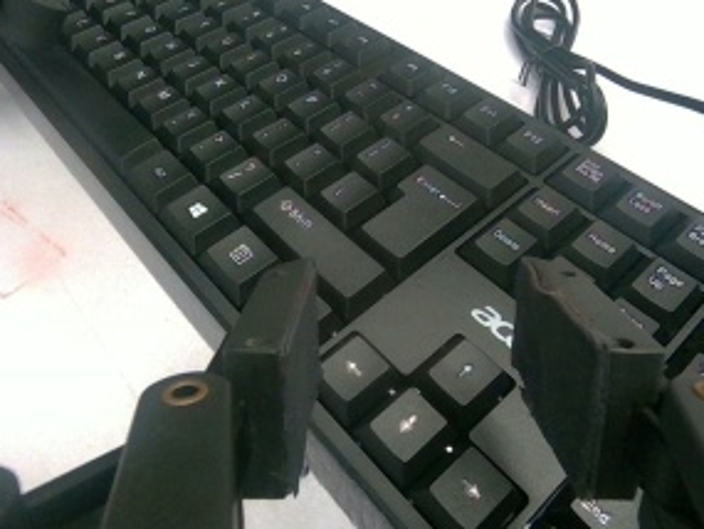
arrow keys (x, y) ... column 408, row 421
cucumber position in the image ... not found
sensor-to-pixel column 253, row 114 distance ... 0.192 m
